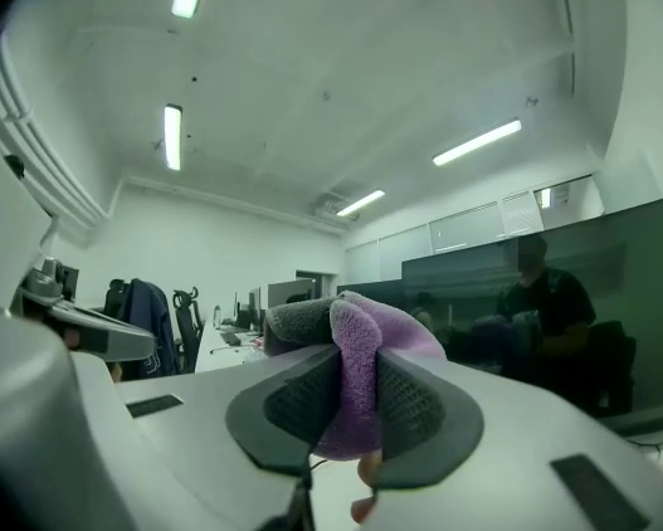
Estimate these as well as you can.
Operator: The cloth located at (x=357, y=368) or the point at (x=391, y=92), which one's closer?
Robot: The cloth located at (x=357, y=368).
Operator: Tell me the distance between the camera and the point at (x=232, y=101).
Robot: Roughly 2.13 m.
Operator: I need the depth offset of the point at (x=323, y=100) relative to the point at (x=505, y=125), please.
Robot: Roughly 0.86 m.
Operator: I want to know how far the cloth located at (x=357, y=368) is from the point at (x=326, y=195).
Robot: Roughly 4.96 m.
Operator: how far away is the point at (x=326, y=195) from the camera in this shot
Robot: Roughly 4.70 m.
